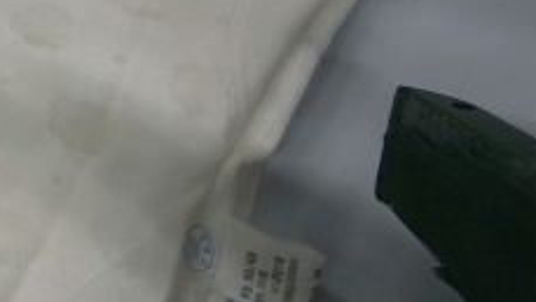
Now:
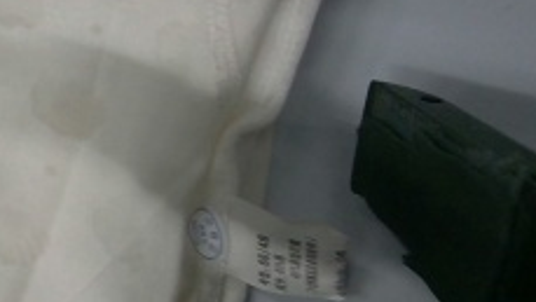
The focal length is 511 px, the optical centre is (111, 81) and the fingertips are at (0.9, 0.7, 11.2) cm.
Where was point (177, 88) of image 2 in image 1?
[188, 118]
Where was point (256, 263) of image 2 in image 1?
[241, 278]
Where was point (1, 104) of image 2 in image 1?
[18, 113]
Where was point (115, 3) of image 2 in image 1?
[140, 39]
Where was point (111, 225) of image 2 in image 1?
[110, 234]
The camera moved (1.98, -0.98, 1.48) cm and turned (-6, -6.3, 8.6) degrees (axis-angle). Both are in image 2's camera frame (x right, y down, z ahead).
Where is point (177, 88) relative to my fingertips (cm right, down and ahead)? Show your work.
Match in image 1: (188, 118)
Lens distortion: small
Corrected for the turn = (188, 118) rotated by (6, 6.3, -8.6) degrees = (247, 48)
Disparity in x = 247 - 177 = 70 px
Pixels from centre = 247 - 111 = 136 px
Depth = (focal length * move right - pixels from centre * move ahead) / disparity = (511 * 1.98 - 136 * 1.48) / 70 = (1011.78 - 201.28) / 70 = 810.5 / 70 = 11.6 cm
Right of the camera = (x - centre x) * depth / focal length = (177 - 111) * 11.6 / 511 = 1.5 cm
Down from the camera = (y - centre y) * depth / focal length = (88 - 81) * 11.6 / 511 = 0.2 cm
Offset = (right, down, depth) - fingertips = (1.5, 0.2, 11.6) - (0.9, 0.7, 11.2) = (0.6, -0.5, 0.4) cm
Between the fingers? yes
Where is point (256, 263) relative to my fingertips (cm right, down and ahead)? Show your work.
Match in image 1: (241, 278)
Lens distortion: small
Corrected for the turn = (241, 278) rotated by (6, 6.3, -8.6) degrees = (322, 199)
Disparity in x = 322 - 256 = 66 px
Pixels from centre = 322 - 111 = 211 px
Depth = (focal length * move right - pixels from centre * move ahead) / disparity = (511 * 1.98 - 211 * 1.48) / 66 = (1011.78 - 312.28) / 66 = 699.5 / 66 = 10.6 cm
Right of the camera = (x - centre x) * depth / focal length = (256 - 111) * 10.6 / 511 = 3.0 cm
Down from the camera = (y - centre y) * depth / focal length = (263 - 81) * 10.6 / 511 = 3.8 cm
Offset = (right, down, depth) - fingertips = (3.0, 3.8, 10.6) - (0.9, 0.7, 11.2) = (2.1, 3.1, -0.6) cm
Between the fingers? no
